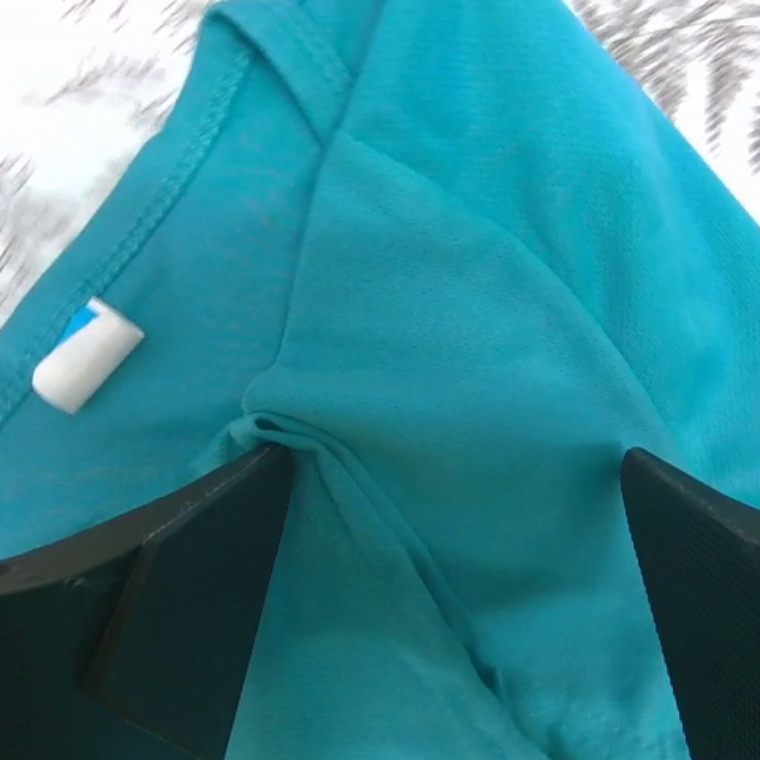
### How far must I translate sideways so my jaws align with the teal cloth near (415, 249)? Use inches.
Centering the tool tip on the teal cloth calls for a sideways translation of 0.3 inches to the left.

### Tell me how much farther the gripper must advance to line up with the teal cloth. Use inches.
Only counting the approach direction, the teal cloth is forward of the fingertip plane by 1.2 inches.

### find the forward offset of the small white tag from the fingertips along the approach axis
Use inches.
The axial distance from the jaws to the small white tag is 0.6 inches.

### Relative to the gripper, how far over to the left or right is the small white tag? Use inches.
For the fingers to line up with the small white tag, the hand should shift 3.1 inches to the left.

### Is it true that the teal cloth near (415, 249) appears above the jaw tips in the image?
Yes.

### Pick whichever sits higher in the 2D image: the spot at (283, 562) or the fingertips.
The fingertips are higher in the 2D image.

